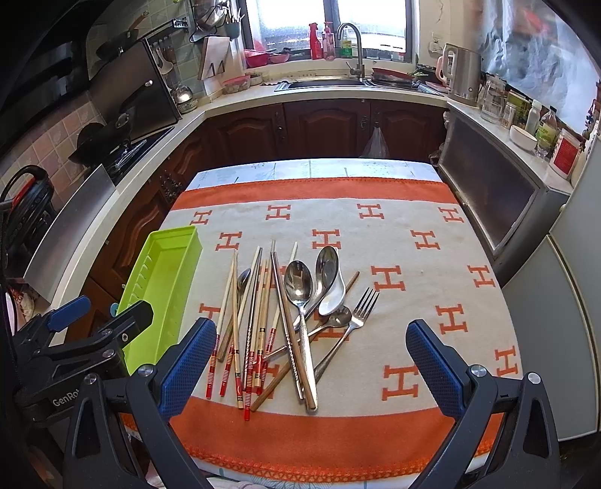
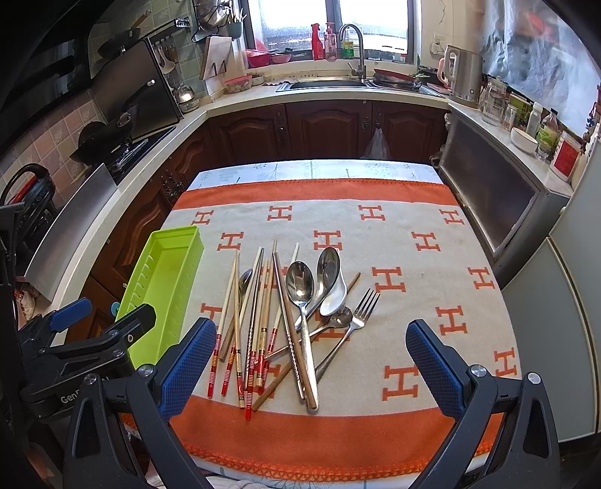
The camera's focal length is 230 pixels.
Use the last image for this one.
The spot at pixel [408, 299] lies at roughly 31 centimetres from the camera.
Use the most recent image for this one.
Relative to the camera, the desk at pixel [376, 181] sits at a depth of 49 centimetres.
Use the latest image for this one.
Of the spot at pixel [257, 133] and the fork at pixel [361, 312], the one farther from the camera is the spot at pixel [257, 133].
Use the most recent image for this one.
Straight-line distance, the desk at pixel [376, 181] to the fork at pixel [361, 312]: 32 centimetres.
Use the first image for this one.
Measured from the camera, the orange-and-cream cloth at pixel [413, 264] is 34 centimetres away.
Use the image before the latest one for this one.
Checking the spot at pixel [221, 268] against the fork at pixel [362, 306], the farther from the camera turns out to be the spot at pixel [221, 268].
